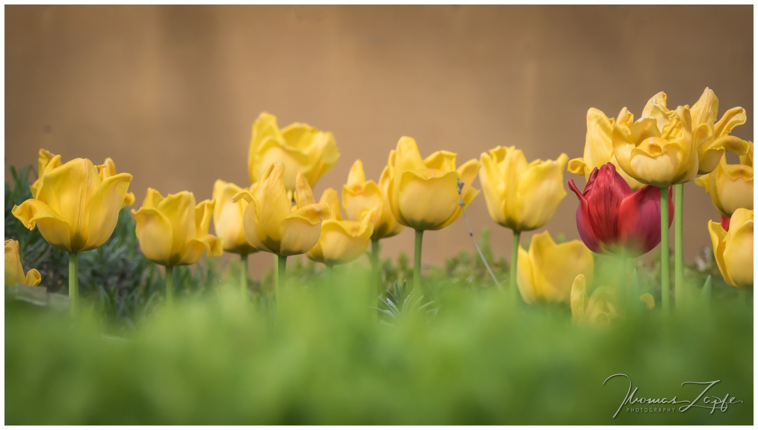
In camera coordinates, the green stem near [664, 251] has a depth of 463mm.
The nearer to the camera, of the surface at [582, 343] and the red tulip near [618, 214], is the surface at [582, 343].
Measured in 3D, the distance from the yellow tulip near [74, 205] to the red tulip near [618, 214] is 356mm.
The image puts the yellow tulip near [74, 205] at a depth of 486mm.
The distance of the green stem near [664, 251] from the surface at [157, 224] is about 342mm.
The surface at [157, 224] appears at a camera distance of 532mm.
Between the surface at [326, 343] and the surface at [400, 187], the one closer to the camera is the surface at [326, 343].
From the surface at [326, 343] to the surface at [582, 343] it is 113mm.
